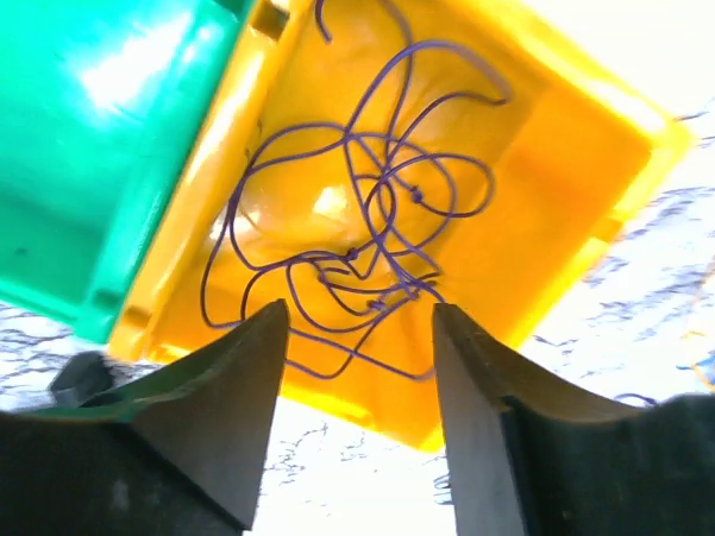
How far forward, along the gripper's axis, is the yellow bin at 577,150 from the tips of the jaws?
(1) 83 mm
(2) 25 mm
(3) 45 mm
Answer: (3)
Which way is the yellow bin at 577,150, left or right of the gripper jaws?
(1) left
(2) right
Answer: (2)
